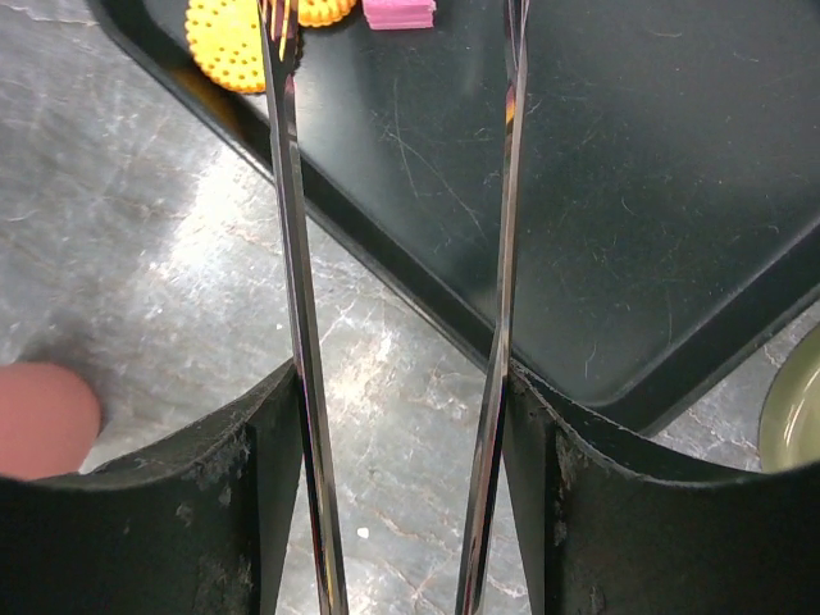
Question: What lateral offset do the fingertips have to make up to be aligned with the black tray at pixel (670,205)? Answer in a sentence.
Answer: That's 0.132 m to the right.

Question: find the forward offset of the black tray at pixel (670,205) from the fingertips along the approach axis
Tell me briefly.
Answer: About 0.112 m.

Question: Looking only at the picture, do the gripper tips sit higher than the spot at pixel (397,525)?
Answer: Yes.

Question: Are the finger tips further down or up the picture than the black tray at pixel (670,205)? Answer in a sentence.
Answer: In the picture, the finger tips appear further down.

